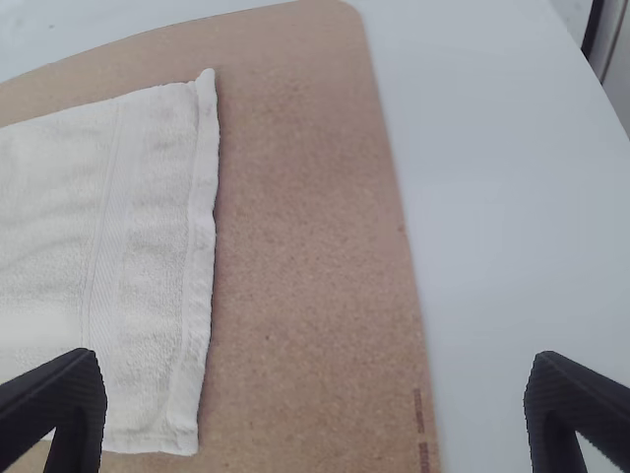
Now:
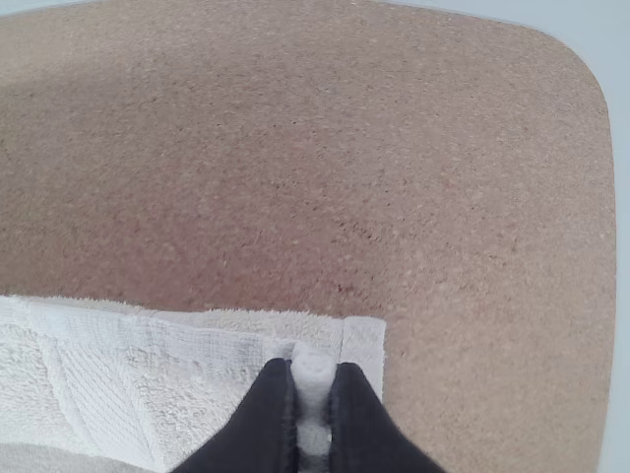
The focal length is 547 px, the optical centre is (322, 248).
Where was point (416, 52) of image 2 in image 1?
[240, 27]
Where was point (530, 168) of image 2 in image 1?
[306, 55]
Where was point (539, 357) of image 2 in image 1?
[325, 137]
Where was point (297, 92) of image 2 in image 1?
[179, 59]
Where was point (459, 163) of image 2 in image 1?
[262, 63]
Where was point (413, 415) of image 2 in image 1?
[243, 179]
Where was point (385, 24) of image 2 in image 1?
[224, 21]
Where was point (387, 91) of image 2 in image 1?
[223, 46]
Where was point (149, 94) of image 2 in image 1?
[108, 79]
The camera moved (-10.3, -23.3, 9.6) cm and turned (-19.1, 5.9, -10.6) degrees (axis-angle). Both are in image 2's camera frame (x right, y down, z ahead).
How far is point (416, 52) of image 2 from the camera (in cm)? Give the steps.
Same point in image 1: (240, 27)
Lens distortion: too large to triangulate
Depth by eye ≈ 22.9 cm
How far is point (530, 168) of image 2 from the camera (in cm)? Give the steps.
Same point in image 1: (306, 55)
Lens distortion: too large to triangulate
Depth by eye ≈ 22.4 cm
